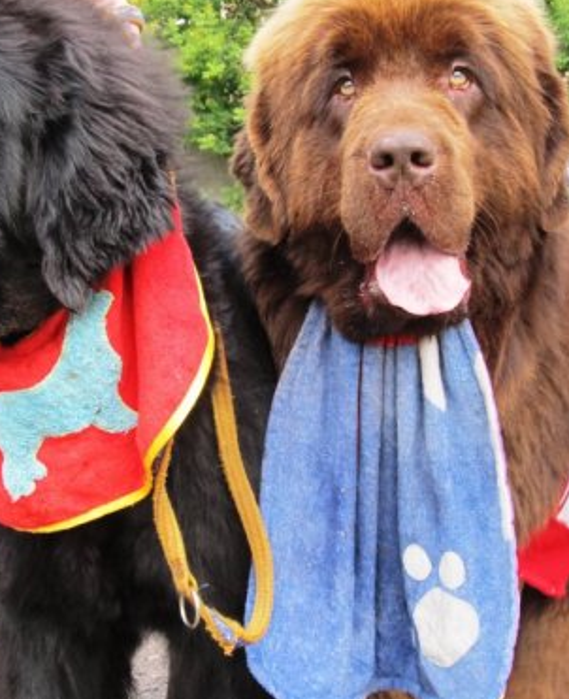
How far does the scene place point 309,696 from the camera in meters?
2.33

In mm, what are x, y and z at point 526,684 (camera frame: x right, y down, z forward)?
(456, 632, 2479)

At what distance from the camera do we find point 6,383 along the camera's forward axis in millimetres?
2256

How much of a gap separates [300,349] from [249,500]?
298 millimetres

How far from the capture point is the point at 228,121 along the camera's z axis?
57.1ft

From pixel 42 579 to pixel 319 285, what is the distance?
0.74 meters

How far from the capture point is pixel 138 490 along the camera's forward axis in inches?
88.0

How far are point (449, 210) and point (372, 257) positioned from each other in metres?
0.17

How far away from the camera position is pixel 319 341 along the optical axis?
2388 millimetres

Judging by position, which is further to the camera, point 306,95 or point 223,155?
point 223,155

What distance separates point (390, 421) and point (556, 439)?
1.09 ft

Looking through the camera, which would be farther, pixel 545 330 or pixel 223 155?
pixel 223 155

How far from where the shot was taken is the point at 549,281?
249cm

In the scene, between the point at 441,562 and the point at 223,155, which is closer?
the point at 441,562

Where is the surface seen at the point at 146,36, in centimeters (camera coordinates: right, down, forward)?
(-29, -64, 257)

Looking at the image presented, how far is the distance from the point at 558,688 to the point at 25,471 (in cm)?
109

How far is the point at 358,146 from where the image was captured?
219 centimetres

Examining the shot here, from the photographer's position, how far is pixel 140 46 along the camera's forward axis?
7.80ft

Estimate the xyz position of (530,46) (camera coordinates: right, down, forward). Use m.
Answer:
(0.47, -0.58, 2.43)

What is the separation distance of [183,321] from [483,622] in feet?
2.53

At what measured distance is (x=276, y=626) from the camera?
2.34 m
